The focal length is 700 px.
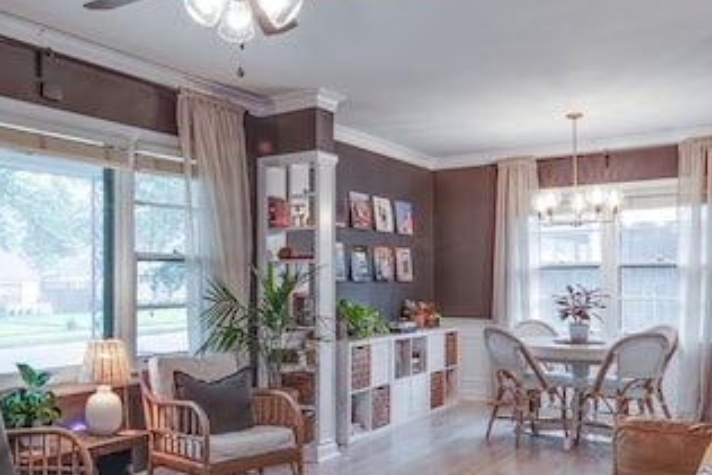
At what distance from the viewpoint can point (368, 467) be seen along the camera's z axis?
469 centimetres

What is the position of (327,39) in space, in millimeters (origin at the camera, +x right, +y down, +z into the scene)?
(-175, -1095, 3974)

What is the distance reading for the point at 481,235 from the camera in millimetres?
7531

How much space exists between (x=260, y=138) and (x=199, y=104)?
2.22 ft

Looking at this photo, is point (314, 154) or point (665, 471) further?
point (314, 154)

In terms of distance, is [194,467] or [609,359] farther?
[609,359]

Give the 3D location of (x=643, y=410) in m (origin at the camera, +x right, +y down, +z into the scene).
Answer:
(2.22, 1.38, 5.80)

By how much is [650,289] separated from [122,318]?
4.91 m

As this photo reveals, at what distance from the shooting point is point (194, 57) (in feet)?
13.8

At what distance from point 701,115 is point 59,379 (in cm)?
533

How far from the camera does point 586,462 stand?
5.02m

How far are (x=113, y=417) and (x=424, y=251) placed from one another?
15.5 feet

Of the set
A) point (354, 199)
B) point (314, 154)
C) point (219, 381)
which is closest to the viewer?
point (219, 381)

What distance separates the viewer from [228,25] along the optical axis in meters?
2.48

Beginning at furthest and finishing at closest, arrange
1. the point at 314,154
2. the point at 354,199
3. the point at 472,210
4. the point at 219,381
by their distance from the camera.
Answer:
1. the point at 472,210
2. the point at 354,199
3. the point at 314,154
4. the point at 219,381

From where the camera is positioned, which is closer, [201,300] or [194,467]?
[194,467]

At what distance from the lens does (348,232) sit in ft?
20.5

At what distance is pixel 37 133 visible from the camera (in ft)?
11.9

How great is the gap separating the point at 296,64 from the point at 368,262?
98.5 inches

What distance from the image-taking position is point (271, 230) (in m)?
5.10

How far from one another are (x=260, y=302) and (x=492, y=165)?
353cm

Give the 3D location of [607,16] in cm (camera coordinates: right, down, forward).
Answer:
(126, -112, 386)

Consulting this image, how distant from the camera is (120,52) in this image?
4.04m
